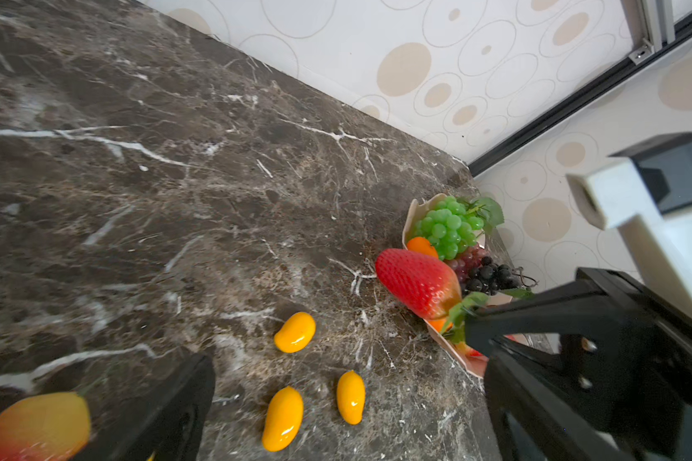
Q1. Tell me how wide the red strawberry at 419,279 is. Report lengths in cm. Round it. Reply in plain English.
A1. Looks like 4cm.

